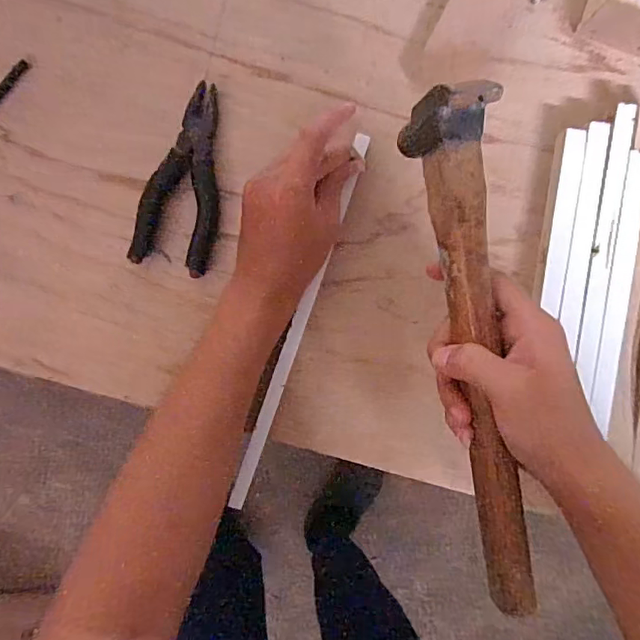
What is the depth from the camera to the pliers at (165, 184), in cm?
39.6
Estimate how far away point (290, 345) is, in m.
0.381
